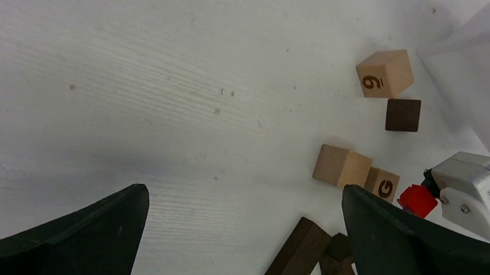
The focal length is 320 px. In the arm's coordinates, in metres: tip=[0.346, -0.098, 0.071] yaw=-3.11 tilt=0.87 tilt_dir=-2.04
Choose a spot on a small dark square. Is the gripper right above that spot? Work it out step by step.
Small dark square: at (402, 117)
Where the gripper would land: (189, 180)
Gap right in the picture: about 0.202 m
Gap up in the picture: about 0.043 m
Picture right, in the arm's axes = (cos(yaw), sin(yaw)) = (cos(-3.11), sin(-3.11)) = (-1.000, -0.032)
Picture up, in the arm's axes = (-sin(yaw), cos(yaw)) = (0.032, -1.000)
Move = gap right * picture right + gap up * picture up = 0.202 * (-1.000, -0.032) + 0.043 * (0.032, -1.000) = (-0.201, -0.049) m
Goal = tip + move = (0.346, -0.098) + (-0.201, -0.049) = (0.145, -0.147) m
Distance to move = sqrt((-0.201)^2 + (-0.049)^2) = 0.207 m
Lined up (within 0.02 m)? 0.207 >= 0.02, so no
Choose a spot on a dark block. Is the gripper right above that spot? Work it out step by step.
Dark block: at (299, 254)
Where the gripper would land: (189, 180)
Gap right in the picture: about 0.085 m
Gap up in the picture: about -0.067 m
Picture right, in the arm's axes = (cos(yaw), sin(yaw)) = (cos(-3.11), sin(-3.11)) = (-1.000, -0.032)
Picture up, in the arm's axes = (-sin(yaw), cos(yaw)) = (0.032, -1.000)
Move = gap right * picture right + gap up * picture up = 0.085 * (-1.000, -0.032) + (-0.067) * (0.032, -1.000) = (-0.087, 0.064) m
Goal = tip + move = (0.346, -0.098) + (-0.087, 0.064) = (0.259, -0.034) m
Distance to move = sqrt((-0.087)^2 + 0.064^2) = 0.108 m
Lined up (within 0.02 m)? 0.108 >= 0.02, so no
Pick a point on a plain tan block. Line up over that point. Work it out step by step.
Plain tan block: at (385, 74)
Where the gripper would land: (189, 180)
Gap right in the picture: about 0.150 m
Gap up in the picture: about 0.076 m
Picture right, in the arm's axes = (cos(yaw), sin(yaw)) = (cos(-3.11), sin(-3.11)) = (-1.000, -0.032)
Picture up, in the arm's axes = (-sin(yaw), cos(yaw)) = (0.032, -1.000)
Move = gap right * picture right + gap up * picture up = 0.150 * (-1.000, -0.032) + 0.076 * (0.032, -1.000) = (-0.148, -0.081) m
Goal = tip + move = (0.346, -0.098) + (-0.148, -0.081) = (0.198, -0.179) m
Distance to move = sqrt((-0.148)^2 + (-0.081)^2) = 0.169 m
Lined up before the move (within 0.02 m)? 0.169 >= 0.02, so no
